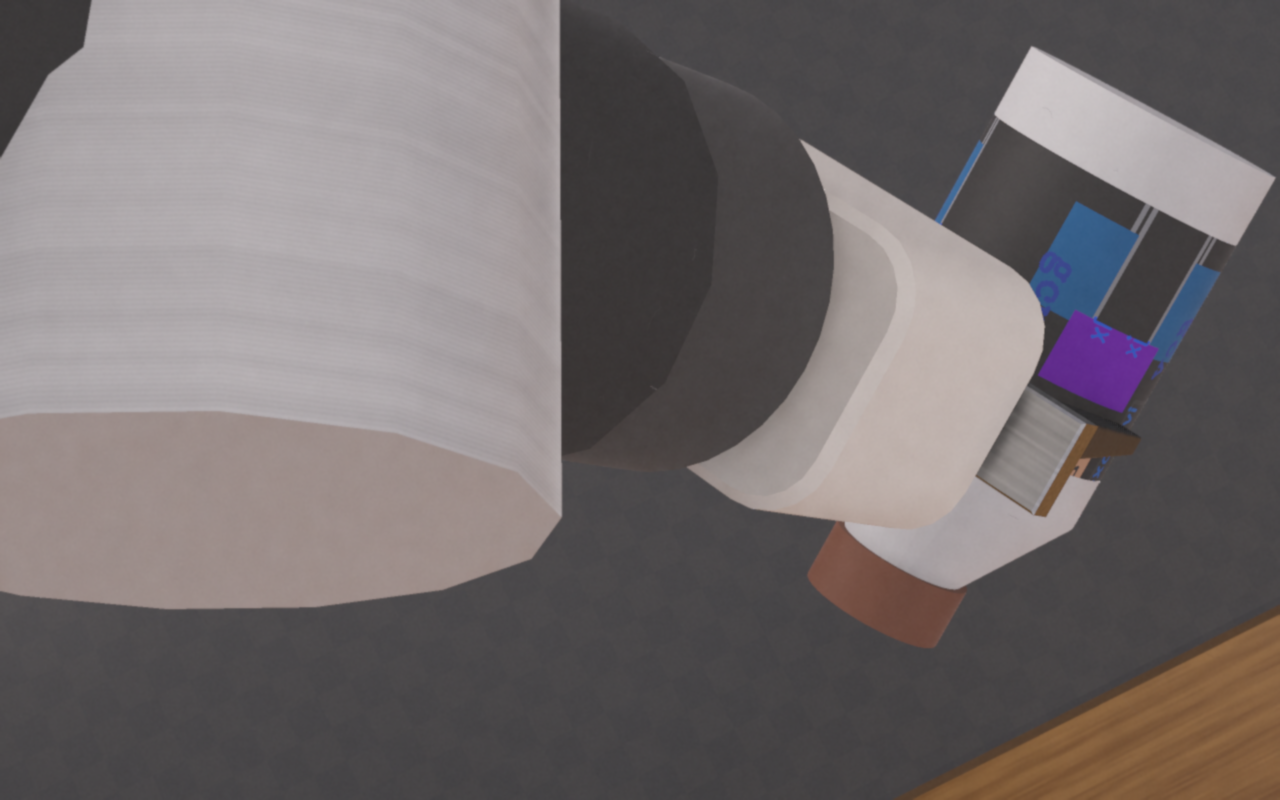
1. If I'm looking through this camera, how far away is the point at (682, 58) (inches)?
~34.8 inches.
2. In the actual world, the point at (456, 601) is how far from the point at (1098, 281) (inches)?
~13.6 inches.
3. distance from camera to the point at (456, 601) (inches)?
~32.6 inches.
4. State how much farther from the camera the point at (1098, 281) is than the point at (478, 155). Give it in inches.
~7.7 inches.
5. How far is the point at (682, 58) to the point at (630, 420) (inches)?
~19.3 inches.
